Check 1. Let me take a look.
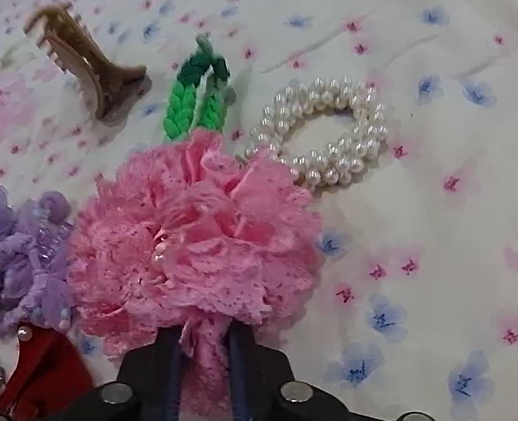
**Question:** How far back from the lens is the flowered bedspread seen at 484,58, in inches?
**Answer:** About 6.6 inches.

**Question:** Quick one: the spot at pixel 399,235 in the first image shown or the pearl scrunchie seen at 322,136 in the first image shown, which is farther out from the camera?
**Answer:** The pearl scrunchie seen at 322,136 in the first image shown.

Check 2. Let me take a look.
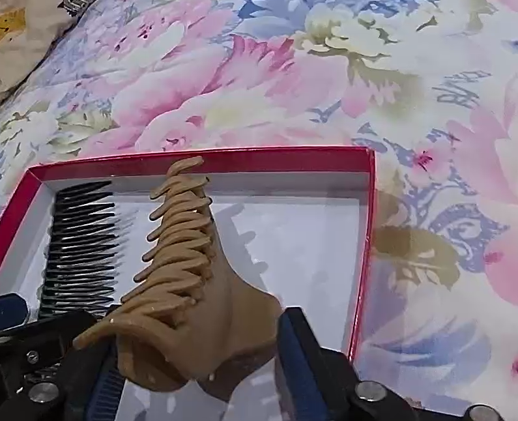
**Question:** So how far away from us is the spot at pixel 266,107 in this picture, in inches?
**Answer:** About 8.6 inches.

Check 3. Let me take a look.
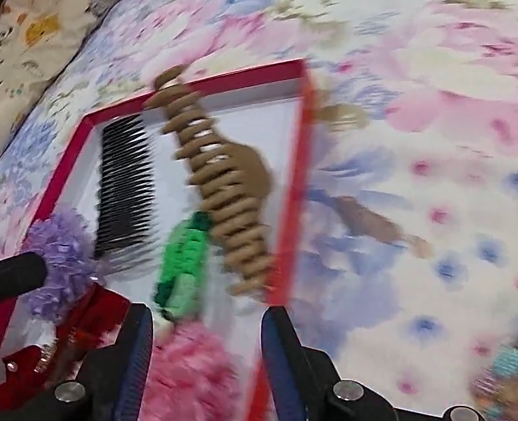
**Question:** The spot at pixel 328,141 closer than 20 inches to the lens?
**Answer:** Yes.

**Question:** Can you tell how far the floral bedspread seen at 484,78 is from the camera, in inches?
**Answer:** About 8.5 inches.

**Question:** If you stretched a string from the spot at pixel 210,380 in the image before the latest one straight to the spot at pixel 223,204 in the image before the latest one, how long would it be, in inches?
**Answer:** About 3.3 inches.

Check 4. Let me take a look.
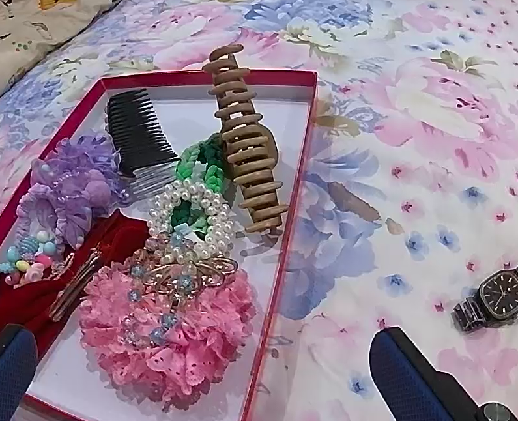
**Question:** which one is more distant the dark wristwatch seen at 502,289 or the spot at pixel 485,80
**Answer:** The spot at pixel 485,80.

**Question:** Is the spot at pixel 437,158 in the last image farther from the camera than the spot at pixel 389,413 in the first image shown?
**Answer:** Yes.

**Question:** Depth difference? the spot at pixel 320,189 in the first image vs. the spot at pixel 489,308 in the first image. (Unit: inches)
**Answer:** About 1.7 inches.

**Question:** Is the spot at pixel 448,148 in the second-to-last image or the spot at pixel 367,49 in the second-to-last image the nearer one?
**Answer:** The spot at pixel 448,148 in the second-to-last image.

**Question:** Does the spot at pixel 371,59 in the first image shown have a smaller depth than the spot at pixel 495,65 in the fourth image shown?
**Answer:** Yes.

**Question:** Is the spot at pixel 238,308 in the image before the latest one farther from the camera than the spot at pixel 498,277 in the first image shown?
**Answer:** Yes.

